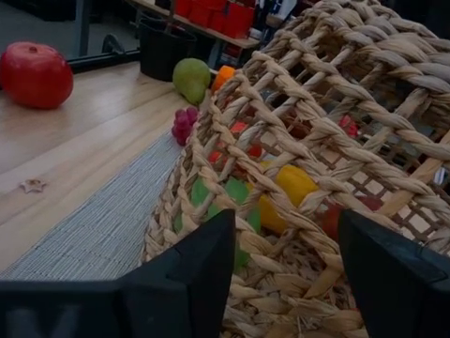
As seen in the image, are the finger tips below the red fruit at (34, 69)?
Yes.
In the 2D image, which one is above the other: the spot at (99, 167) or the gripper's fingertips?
In the 2D image, the spot at (99, 167) is above the gripper's fingertips.
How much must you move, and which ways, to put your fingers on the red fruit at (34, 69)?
It needs 29.4 cm left, 4.4 cm up and 29.2 cm forward.
